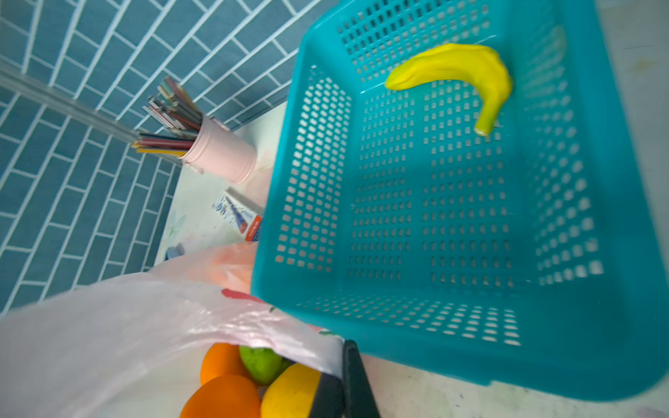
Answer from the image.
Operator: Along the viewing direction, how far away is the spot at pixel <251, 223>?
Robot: 42.2 centimetres.
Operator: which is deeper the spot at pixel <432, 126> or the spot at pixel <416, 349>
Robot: The spot at pixel <432, 126>.
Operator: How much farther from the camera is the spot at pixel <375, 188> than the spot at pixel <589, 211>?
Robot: 18.6 centimetres.
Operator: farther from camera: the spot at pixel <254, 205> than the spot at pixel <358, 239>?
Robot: Yep.
